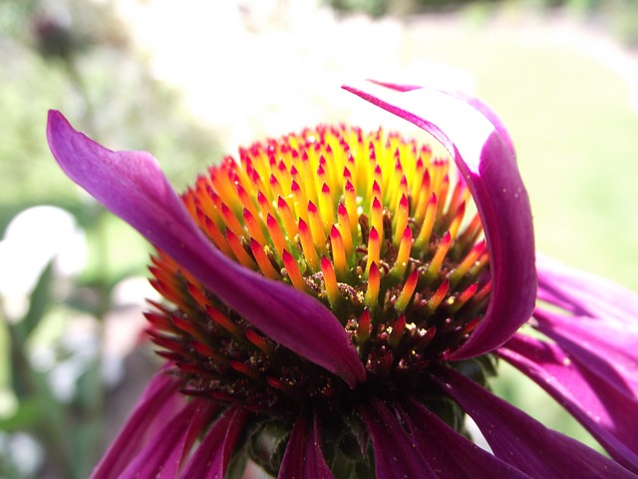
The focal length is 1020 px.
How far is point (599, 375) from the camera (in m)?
0.125
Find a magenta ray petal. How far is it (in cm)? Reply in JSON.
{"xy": [196, 254], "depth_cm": 9.3}
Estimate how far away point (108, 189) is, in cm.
9.6
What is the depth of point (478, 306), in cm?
12.4
